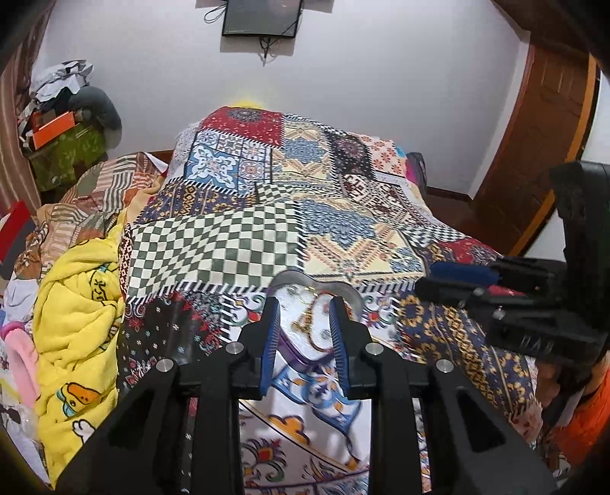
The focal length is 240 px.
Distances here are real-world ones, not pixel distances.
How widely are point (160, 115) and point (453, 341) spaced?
163.2 cm

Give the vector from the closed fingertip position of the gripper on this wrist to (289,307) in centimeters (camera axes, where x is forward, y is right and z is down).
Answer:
(9.2, -1.6, 2.6)

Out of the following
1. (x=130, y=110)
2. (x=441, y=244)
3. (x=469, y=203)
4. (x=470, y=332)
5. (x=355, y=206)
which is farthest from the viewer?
(x=469, y=203)

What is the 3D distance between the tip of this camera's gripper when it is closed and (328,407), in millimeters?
116

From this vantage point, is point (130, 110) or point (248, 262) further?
point (130, 110)

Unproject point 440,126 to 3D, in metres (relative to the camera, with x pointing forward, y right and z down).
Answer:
(1.371, 0.995, -0.881)

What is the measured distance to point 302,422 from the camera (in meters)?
0.155

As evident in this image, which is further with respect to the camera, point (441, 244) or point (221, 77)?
point (221, 77)

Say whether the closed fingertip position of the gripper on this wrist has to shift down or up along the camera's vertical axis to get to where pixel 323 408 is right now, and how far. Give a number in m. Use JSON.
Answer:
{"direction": "down", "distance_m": 0.107}

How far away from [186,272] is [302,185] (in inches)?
14.63

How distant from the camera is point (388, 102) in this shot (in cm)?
123.7

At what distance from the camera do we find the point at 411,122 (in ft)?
4.413

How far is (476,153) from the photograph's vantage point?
5.066 ft

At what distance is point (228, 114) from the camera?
588 mm

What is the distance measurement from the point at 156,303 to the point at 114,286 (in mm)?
154

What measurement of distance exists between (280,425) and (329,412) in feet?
0.145

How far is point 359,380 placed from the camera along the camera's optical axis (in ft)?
0.217

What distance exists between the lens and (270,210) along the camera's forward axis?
1.055ft

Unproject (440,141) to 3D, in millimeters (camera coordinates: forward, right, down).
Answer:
(1458, 1037, -804)

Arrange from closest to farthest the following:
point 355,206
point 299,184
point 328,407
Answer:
1. point 328,407
2. point 355,206
3. point 299,184

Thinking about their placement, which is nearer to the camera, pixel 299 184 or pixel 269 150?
pixel 299 184

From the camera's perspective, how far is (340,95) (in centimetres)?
118.7

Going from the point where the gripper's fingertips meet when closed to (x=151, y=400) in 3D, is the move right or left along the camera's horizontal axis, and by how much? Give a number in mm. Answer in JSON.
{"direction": "left", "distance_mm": 49}

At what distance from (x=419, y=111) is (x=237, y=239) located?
63.49 inches

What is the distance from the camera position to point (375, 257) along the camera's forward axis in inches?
11.59

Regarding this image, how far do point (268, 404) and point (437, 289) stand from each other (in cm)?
16.5

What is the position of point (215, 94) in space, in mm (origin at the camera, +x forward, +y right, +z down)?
(1065, -516, -866)
